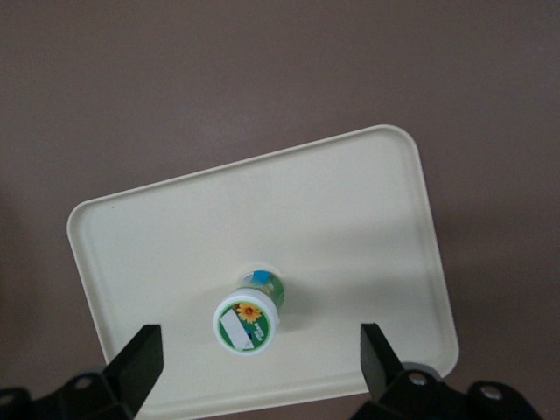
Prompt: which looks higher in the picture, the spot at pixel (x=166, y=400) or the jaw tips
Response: In the picture, the jaw tips appear higher than the spot at pixel (x=166, y=400).

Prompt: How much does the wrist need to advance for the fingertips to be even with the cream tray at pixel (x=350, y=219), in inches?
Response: About 7.8 inches, forward only.

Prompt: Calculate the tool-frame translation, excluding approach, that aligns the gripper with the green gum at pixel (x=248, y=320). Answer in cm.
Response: It's 2.0 centimetres left and 5.6 centimetres down.

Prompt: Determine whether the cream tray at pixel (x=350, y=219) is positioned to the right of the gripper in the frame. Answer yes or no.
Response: Yes

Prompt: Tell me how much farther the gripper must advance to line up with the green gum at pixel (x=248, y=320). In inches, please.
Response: 4.8 inches in the pointing direction.

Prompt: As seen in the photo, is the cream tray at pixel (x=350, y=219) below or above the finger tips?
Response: The cream tray at pixel (x=350, y=219) appears above the finger tips in the photo.

